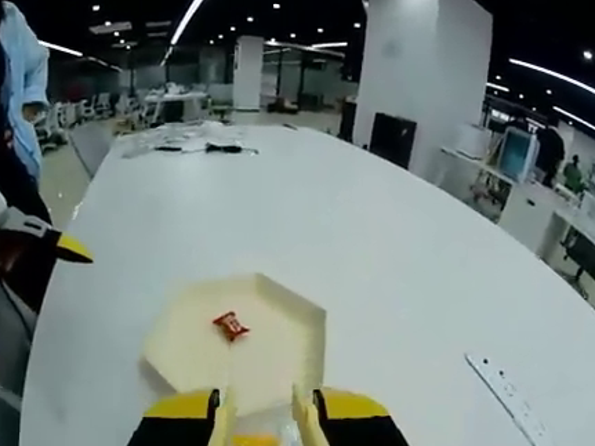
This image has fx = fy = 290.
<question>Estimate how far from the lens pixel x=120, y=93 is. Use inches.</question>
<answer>about 196.5 inches</answer>
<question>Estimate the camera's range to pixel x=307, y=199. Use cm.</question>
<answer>about 74.6 centimeters</answer>
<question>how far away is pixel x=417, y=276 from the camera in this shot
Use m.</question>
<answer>about 0.501 meters</answer>
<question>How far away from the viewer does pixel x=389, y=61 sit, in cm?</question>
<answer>about 266.0 centimeters</answer>
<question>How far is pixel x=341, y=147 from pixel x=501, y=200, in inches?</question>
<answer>about 96.0 inches</answer>
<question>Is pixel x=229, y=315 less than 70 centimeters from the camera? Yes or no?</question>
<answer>yes</answer>
